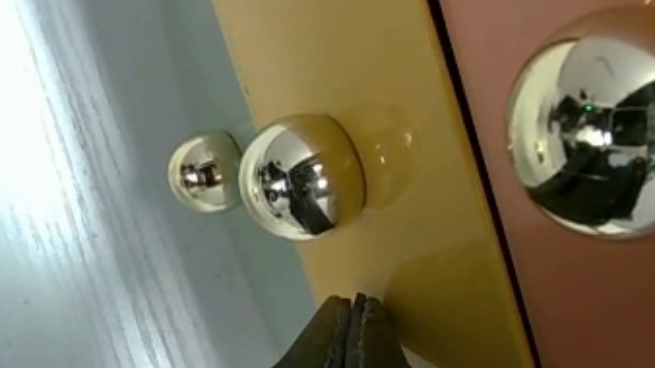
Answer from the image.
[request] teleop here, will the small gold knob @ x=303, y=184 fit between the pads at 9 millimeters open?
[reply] no
